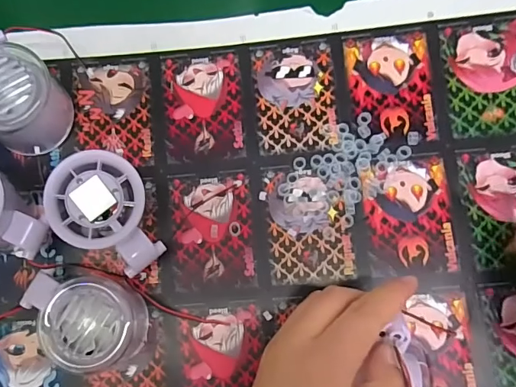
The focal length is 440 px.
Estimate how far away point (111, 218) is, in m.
0.261
